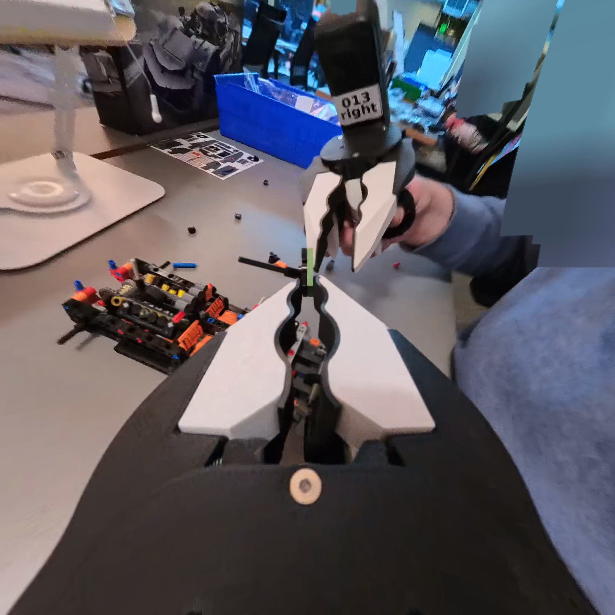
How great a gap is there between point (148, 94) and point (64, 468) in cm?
58.6

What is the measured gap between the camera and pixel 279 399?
7.0cm

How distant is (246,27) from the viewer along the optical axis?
2729 millimetres

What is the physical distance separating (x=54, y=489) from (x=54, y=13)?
360 mm

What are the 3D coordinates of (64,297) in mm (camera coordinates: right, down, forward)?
(-220, -9, 233)

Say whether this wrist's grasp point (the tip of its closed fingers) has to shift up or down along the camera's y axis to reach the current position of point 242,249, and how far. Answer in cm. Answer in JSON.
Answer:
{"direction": "up", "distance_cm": 6.2}

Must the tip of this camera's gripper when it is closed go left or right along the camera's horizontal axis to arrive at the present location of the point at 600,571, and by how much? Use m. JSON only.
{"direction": "right", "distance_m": 0.168}

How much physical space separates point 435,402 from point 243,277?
0.895ft

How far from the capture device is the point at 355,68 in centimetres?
19.7

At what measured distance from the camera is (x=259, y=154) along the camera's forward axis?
0.576 m

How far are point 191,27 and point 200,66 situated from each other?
0.202ft

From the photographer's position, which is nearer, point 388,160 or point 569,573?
point 569,573

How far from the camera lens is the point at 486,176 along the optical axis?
6.019 feet

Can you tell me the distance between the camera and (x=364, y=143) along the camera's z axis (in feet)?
0.745

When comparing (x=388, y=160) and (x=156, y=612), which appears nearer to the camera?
(x=156, y=612)

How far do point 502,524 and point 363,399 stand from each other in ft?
0.112

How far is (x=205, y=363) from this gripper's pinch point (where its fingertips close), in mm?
84

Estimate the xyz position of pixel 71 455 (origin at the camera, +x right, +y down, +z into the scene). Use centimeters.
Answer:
(-15.0, 9.4, 16.4)

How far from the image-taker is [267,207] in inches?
17.06

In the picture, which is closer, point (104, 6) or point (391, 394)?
point (391, 394)

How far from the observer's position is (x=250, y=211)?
41.1 cm

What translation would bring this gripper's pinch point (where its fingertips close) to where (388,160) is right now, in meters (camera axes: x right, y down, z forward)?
(0.066, -0.105, 0.060)

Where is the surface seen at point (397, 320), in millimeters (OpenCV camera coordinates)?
(117, 17, 333)

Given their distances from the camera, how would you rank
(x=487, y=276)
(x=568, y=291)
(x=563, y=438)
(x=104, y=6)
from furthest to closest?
(x=487, y=276)
(x=104, y=6)
(x=568, y=291)
(x=563, y=438)

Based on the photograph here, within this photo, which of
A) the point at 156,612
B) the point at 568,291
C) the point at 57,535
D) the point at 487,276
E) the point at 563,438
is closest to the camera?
the point at 156,612

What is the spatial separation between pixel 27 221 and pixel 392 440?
1.323 ft

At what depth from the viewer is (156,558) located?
41 millimetres
